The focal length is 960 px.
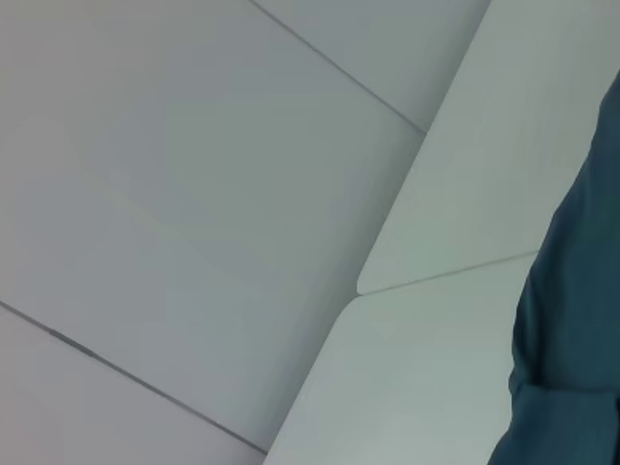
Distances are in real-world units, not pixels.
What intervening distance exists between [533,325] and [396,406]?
0.163m

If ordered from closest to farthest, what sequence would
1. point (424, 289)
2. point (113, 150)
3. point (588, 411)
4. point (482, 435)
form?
point (588, 411) → point (482, 435) → point (424, 289) → point (113, 150)

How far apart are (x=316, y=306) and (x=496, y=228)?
29.4 centimetres

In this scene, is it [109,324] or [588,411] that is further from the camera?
[109,324]

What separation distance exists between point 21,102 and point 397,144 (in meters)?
0.393

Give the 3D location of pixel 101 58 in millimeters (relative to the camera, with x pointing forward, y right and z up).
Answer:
(949, -199, 167)

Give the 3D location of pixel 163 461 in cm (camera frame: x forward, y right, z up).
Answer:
(93.2, -13.9, -21.8)

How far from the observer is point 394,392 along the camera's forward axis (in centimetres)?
75.4

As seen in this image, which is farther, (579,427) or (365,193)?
(365,193)

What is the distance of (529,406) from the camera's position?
1.865 ft

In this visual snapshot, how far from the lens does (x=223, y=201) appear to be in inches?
38.59

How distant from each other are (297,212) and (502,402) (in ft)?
1.446

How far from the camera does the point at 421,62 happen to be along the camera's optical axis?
1094 millimetres

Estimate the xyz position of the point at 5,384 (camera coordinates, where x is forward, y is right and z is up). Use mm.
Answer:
(883, -269, -136)

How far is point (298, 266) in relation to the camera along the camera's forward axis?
100.3cm

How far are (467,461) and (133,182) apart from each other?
474mm

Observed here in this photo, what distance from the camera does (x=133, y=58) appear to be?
3.156 ft

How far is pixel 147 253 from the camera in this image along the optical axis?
37.18 inches

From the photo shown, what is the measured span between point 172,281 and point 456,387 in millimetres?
370

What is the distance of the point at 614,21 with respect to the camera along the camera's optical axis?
795 millimetres

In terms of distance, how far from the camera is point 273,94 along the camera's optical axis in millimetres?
1016

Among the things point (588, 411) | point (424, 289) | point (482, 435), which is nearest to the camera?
point (588, 411)

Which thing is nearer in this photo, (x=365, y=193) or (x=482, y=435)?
(x=482, y=435)
